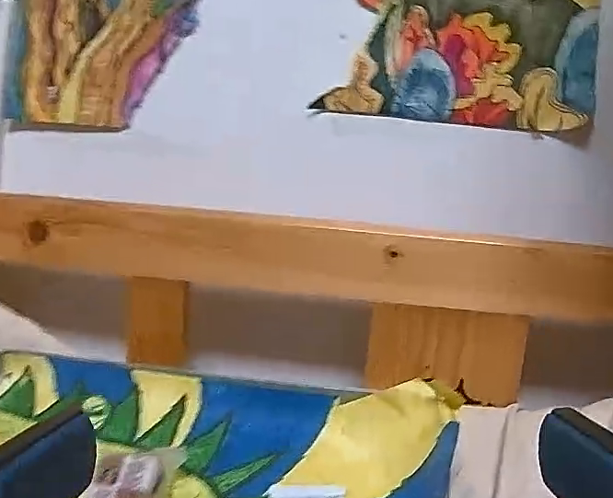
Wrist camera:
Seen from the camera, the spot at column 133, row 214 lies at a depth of 20 inches.
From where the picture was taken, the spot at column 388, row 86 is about 22 inches away.
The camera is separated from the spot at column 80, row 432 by 5 inches.
